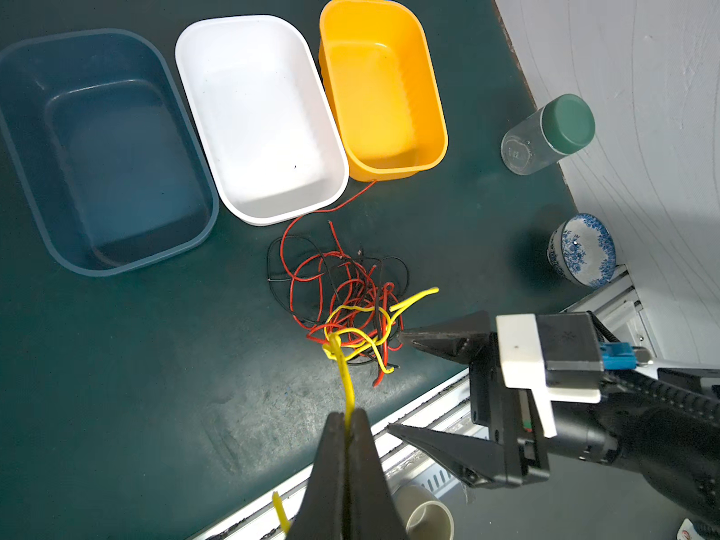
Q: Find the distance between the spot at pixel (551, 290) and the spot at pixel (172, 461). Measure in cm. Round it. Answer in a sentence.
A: It's about 63 centimeters.
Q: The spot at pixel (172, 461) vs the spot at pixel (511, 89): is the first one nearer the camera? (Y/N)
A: Y
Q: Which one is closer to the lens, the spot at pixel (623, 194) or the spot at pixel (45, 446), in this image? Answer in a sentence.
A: The spot at pixel (45, 446) is closest.
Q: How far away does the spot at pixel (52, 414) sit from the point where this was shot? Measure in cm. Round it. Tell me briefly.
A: Roughly 31 centimeters.
